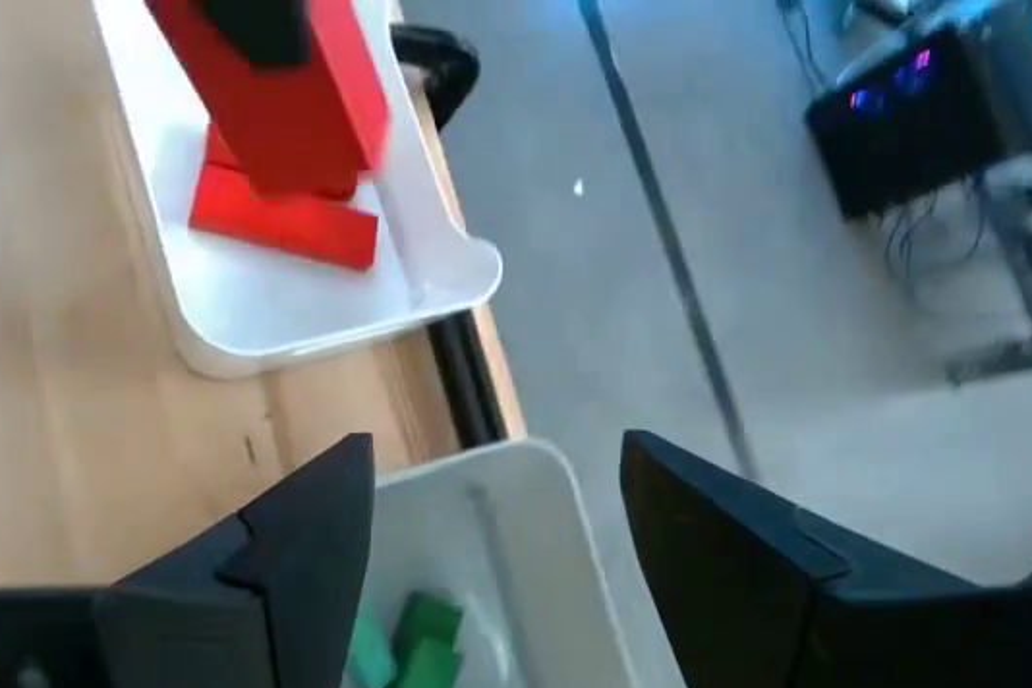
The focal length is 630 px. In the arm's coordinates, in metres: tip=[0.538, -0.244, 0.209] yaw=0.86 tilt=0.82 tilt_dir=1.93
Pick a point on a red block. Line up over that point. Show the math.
Red block: at (304, 225)
Spot straight below the gripper: (262, 525)
Error right in the picture ≈ 0.003 m
Error up in the picture ≈ 0.149 m
Picture right, in the arm's axes = (cos(yaw), sin(yaw)) = (cos(0.86), sin(0.86)) = (0.652, 0.758)
Picture up, in the arm's axes = (-sin(yaw), cos(yaw)) = (-0.758, 0.652)
Move = error right * picture right + error up * picture up = 0.003 * (0.652, 0.758) + 0.149 * (-0.758, 0.652) = (-0.111, 0.099) m
Goal = tip + move = (0.538, -0.244) + (-0.111, 0.099) = (0.427, -0.145) m
Distance to move = sqrt((-0.111)^2 + 0.099^2) = 0.149 m
Lined up before the move (within 0.02 m)? 0.149 >= 0.02, so no
